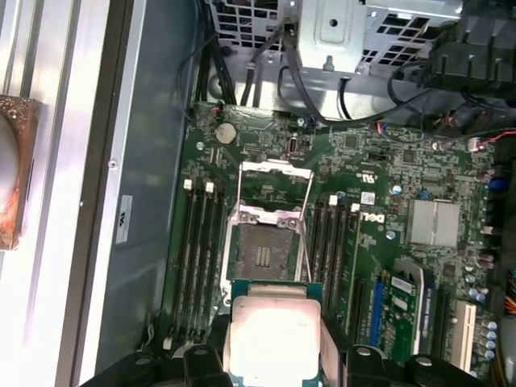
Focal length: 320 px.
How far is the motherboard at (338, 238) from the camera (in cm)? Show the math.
Real span ≈ 30.6 cm
Endpoints: (171, 219), (489, 257)
Apparent span = √((489 - 171)² + (257 - 219)²) = 320 px
Distance from the camera = focal length · real span / apparent span = 320 · 30.6 / 320 = 30.6 cm
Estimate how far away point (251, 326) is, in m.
0.151
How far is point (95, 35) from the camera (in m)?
0.339
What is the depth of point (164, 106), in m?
0.249
